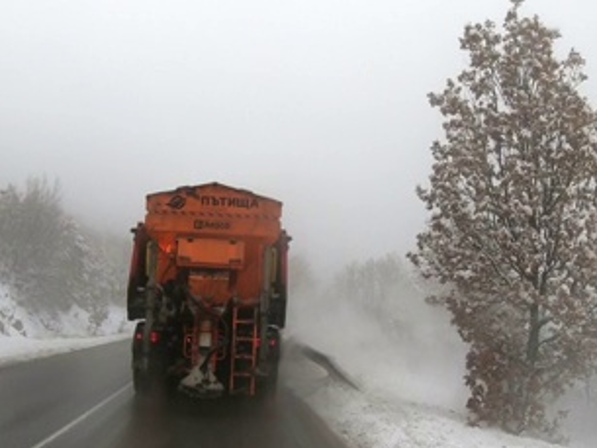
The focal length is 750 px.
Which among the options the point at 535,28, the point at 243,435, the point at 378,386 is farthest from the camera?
the point at 378,386

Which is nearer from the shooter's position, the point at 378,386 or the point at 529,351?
the point at 529,351

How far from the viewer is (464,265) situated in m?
12.8

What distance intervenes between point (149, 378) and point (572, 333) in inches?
288

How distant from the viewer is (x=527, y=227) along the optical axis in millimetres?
12281

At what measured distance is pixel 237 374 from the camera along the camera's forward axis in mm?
13198

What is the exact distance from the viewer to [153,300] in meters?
13.3

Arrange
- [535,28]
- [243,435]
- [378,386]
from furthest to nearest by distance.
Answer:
[378,386] > [535,28] > [243,435]

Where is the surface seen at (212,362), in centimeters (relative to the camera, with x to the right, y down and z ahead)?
(-154, 248, 1322)

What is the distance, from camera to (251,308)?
13.4m

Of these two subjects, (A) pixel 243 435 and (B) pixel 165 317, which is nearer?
(A) pixel 243 435

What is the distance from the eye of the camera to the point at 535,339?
12.9 m

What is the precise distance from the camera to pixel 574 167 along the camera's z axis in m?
12.0

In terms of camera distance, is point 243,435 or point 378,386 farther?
point 378,386

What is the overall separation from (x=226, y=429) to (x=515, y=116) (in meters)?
6.85

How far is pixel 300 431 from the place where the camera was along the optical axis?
37.4ft

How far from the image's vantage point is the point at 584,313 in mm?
11814

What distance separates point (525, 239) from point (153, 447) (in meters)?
6.73

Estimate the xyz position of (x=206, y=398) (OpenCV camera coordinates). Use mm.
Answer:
(-1732, 3285, 13903)

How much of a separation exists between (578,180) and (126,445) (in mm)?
7972

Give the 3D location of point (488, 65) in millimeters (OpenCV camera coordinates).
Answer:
(3178, -2640, 12851)

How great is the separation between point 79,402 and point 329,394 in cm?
580

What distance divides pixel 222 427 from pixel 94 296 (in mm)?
49865
